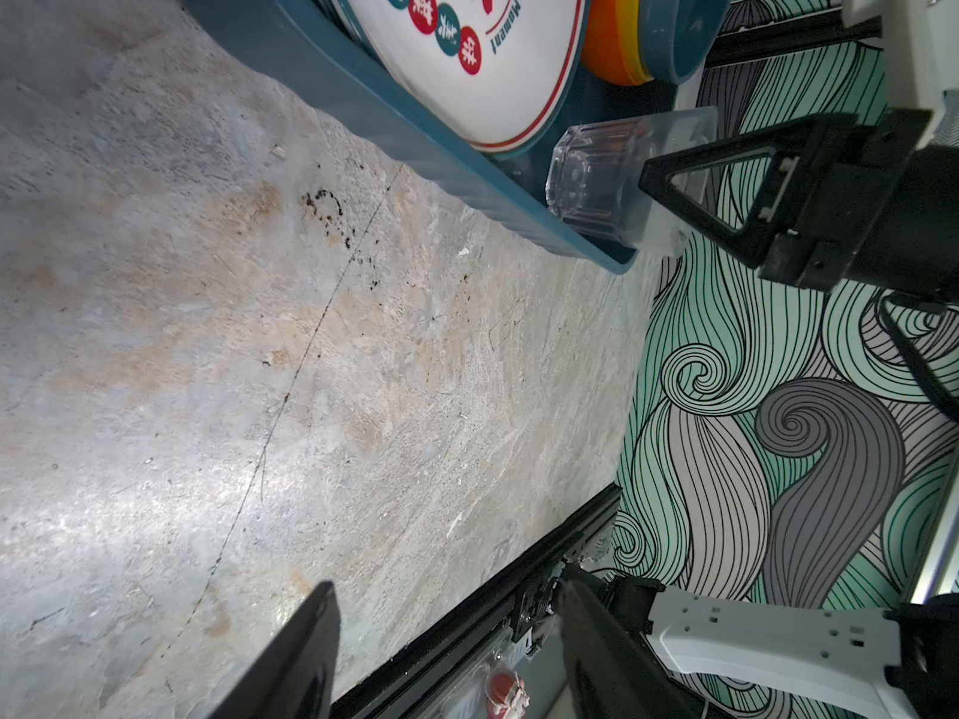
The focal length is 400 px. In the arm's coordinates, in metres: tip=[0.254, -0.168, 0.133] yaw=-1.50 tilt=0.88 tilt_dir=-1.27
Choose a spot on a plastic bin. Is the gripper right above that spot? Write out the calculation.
Plastic bin: pixel (280, 36)
Spot straight below the gripper: (218, 438)
Offset right in the picture ≈ 0.008 m
Offset up in the picture ≈ 0.122 m
Picture right, in the arm's axes = (cos(yaw), sin(yaw)) = (cos(-1.50), sin(-1.50)) = (0.071, -0.997)
Picture up, in the arm's axes = (-sin(yaw), cos(yaw)) = (0.997, 0.071)
Move = offset right × picture right + offset up × picture up = 0.008 × (0.071, -0.997) + 0.122 × (0.997, 0.071) = (0.122, 0.001) m
Target = tip + move = (0.254, -0.168) + (0.122, 0.001) = (0.376, -0.167) m
Distance to move = √(0.122² + 0.001²) = 0.122 m
Lined up (within 0.02 m)? 0.122 ≥ 0.02, so no
